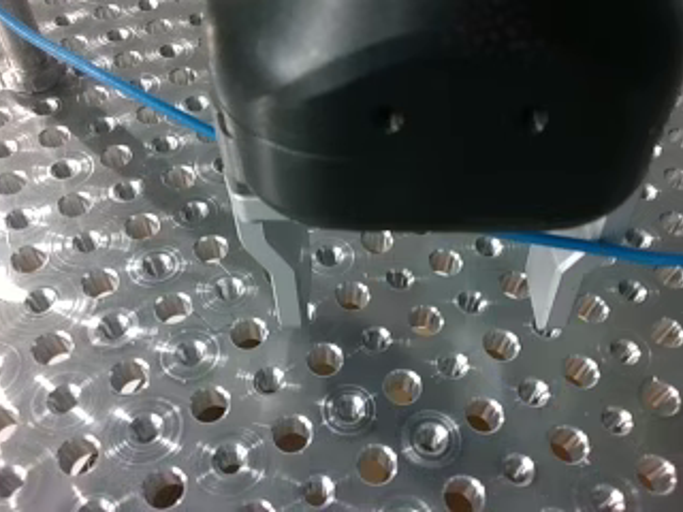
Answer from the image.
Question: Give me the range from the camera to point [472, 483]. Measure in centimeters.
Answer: It's roughly 14.1 centimeters from the lens.

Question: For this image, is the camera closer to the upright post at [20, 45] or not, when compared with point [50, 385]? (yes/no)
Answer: no

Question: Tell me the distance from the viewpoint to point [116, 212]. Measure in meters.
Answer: Maybe 0.182 meters.

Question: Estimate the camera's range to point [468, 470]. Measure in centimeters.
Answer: Around 14.2 centimeters.

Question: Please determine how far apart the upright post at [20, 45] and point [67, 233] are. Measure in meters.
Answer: approx 0.063 meters

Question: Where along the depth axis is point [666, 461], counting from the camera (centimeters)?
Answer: It's 14.5 centimeters away.

